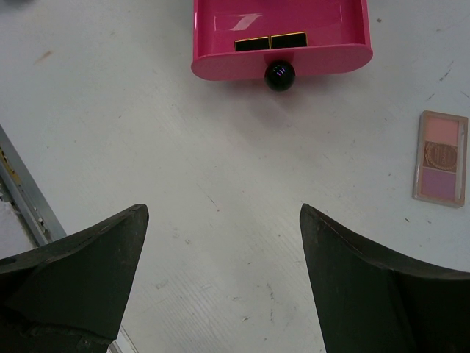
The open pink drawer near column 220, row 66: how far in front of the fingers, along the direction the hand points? about 19.5 cm
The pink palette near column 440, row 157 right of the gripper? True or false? true
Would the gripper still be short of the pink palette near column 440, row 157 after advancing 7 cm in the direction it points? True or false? true
